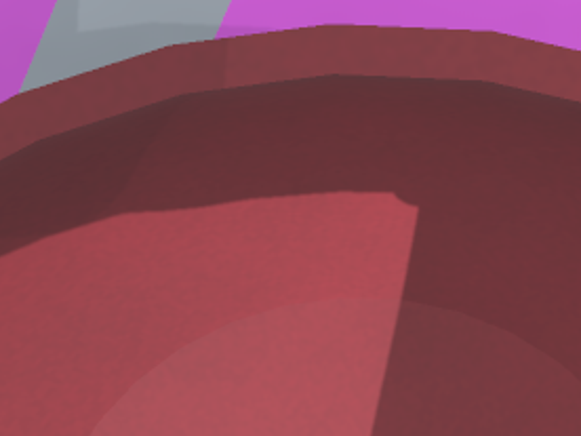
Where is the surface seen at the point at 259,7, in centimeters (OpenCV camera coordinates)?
(-0.3, -1.9, 11.4)

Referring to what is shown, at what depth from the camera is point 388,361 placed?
0.379 ft

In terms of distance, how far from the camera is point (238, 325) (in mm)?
115

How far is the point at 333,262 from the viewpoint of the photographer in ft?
0.365

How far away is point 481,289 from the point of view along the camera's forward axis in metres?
0.112

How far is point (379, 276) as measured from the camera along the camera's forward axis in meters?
0.112

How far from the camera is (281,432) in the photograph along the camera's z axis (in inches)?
4.61

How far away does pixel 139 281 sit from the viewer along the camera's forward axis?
109 millimetres

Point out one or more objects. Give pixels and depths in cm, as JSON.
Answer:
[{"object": "bowl", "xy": [363, 428], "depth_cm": 11.7}]

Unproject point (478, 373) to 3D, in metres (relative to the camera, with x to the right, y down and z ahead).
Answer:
(0.017, 0.014, 0.116)

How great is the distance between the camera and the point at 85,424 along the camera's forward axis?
0.384 feet
